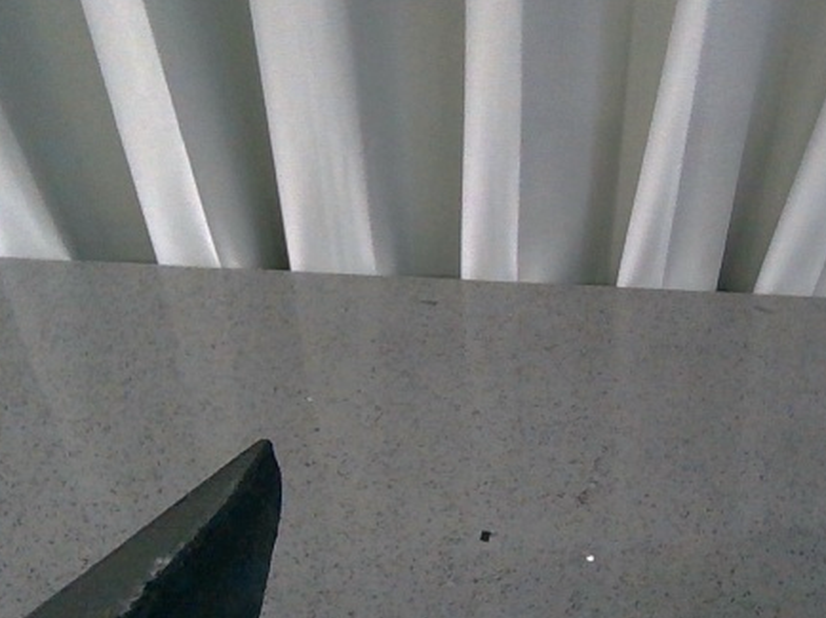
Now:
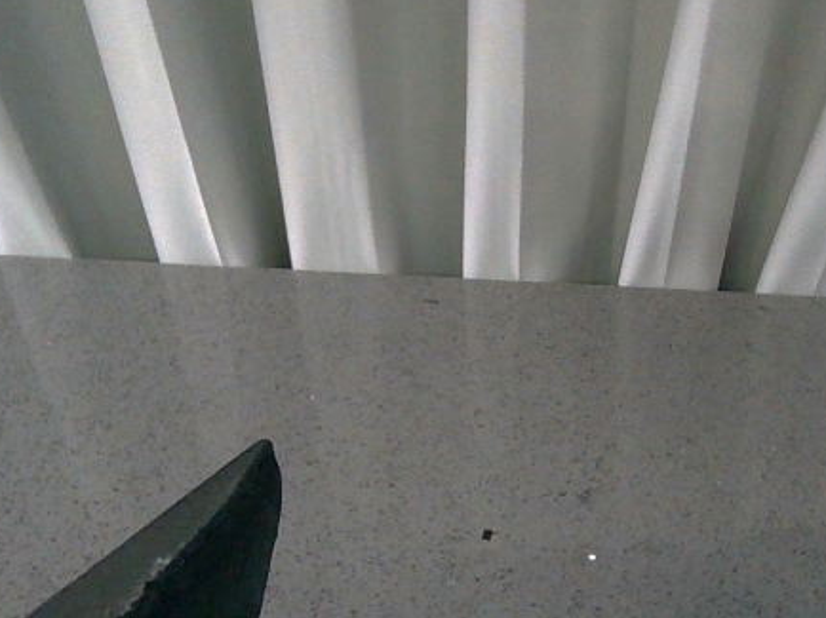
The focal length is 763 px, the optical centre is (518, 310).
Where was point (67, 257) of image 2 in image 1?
[65, 259]
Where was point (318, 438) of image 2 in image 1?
[316, 439]
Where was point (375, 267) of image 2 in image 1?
[374, 268]
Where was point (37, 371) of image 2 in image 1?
[35, 374]
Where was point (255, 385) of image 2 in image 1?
[254, 386]
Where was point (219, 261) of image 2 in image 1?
[218, 263]
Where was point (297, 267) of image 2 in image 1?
[296, 268]
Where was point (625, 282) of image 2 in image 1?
[623, 283]
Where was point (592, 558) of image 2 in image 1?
[590, 559]
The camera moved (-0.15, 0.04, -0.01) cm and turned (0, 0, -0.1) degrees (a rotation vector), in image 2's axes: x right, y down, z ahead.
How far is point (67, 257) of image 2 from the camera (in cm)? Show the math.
Match in image 1: (65, 259)
Lens distortion: small
Without the rotation = (65, 259) rotated by (0, 0, 0.1) degrees = (65, 258)
Shift in x = 65 - 67 = -2 px, too small to triangulate
Estimated depth: about 67.4 cm
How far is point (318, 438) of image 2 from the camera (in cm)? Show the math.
Match in image 1: (316, 439)
Lens distortion: small
Without the rotation = (316, 439) rotated by (0, 0, 0.1) degrees = (316, 439)
Shift in x = 316 - 318 = -2 px, too small to triangulate
Estimated depth: about 47.9 cm
